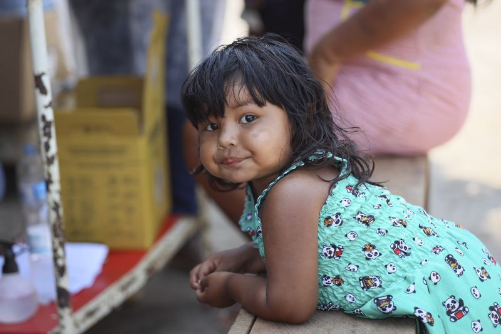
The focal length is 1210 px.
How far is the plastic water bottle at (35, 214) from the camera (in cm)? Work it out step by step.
Endpoints: (25, 144), (49, 302)
Actual size ≈ 25.1 cm
Apparent size = √((49 − 25)² + (302 − 144)²) = 160 px
Depth = focal length × actual size / apparent size = 1210 × 25.1 / 160 = 189.8 cm
